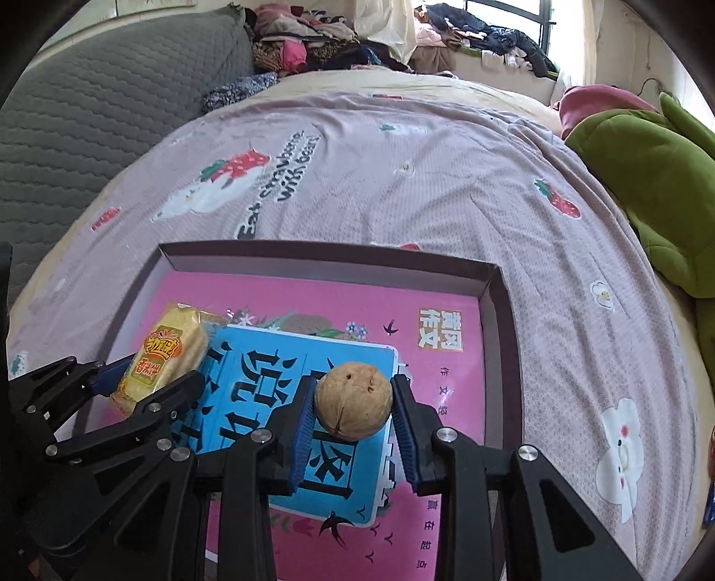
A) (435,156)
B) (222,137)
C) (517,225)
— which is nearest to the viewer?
(517,225)

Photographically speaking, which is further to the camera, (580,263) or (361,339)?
(580,263)

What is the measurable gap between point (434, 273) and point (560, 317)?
11.7 cm

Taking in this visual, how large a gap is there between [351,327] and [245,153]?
0.35 m

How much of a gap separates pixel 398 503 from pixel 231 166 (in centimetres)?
43.0

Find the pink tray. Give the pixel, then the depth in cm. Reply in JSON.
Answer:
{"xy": [494, 309], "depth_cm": 17.2}

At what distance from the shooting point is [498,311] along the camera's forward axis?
16.8 centimetres

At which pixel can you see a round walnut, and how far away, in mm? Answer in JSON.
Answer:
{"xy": [353, 405], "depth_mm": 98}

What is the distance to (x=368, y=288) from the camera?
0.660ft

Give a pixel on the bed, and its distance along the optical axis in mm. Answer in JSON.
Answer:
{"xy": [447, 188], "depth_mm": 268}

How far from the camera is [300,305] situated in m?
0.20

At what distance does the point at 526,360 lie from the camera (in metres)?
0.17

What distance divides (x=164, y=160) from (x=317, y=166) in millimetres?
377

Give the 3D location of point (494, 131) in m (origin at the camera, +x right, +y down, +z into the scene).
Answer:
(0.255, -0.330, 0.370)

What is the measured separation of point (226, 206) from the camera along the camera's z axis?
0.897 ft

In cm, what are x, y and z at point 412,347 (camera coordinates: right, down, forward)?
(3.7, 2.2, 17.4)

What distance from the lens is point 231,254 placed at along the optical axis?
20.9cm

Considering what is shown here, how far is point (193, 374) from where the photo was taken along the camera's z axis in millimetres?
138

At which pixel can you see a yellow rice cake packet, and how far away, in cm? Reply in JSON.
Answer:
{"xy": [163, 358], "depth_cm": 12.9}

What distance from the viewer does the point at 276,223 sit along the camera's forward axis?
25.1 centimetres

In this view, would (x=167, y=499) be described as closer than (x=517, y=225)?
Yes
